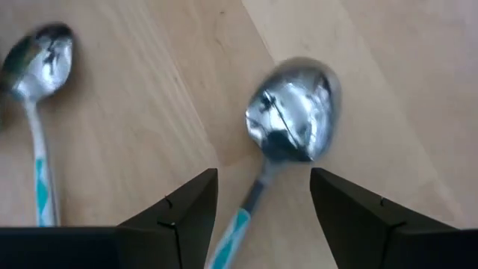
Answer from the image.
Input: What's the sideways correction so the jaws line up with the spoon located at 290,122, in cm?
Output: 1.2 to the right
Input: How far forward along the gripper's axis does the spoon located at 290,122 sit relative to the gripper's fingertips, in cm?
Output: 0.5
